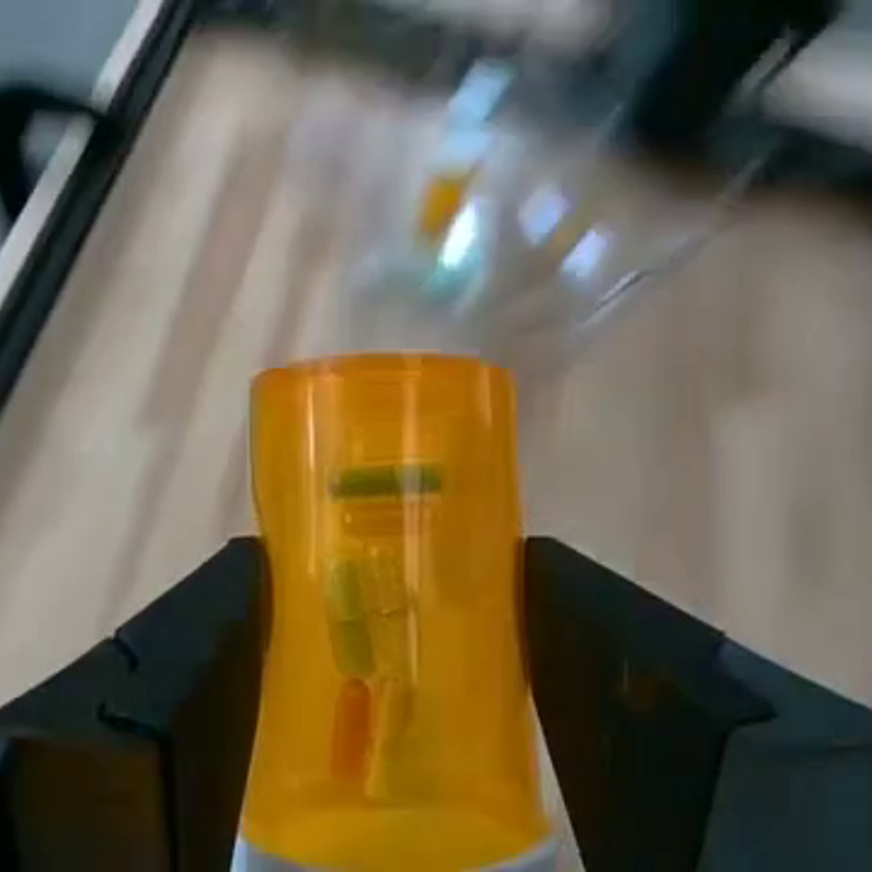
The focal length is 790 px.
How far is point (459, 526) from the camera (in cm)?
9.8
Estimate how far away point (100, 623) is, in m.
0.369
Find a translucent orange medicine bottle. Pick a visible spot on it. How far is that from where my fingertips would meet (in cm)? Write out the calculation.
Where the fingertips would meet: pixel (402, 579), depth: about 11.0 cm
Translucent orange medicine bottle: pixel (391, 771), depth: about 9.2 cm
Ahead = object depth - fingertip depth = 9.2 - 11.0 = -1.8 cm
Right of the fingertips: about -0.3 cm
Down from the fingertips: about 2.0 cm
Distance = sqrt(ahead^2 + right^2 + down^2) = sqrt((-1.8)^2 + (-0.3)^2 + 2.0^2) = 2.7 cm
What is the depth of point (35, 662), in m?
0.358
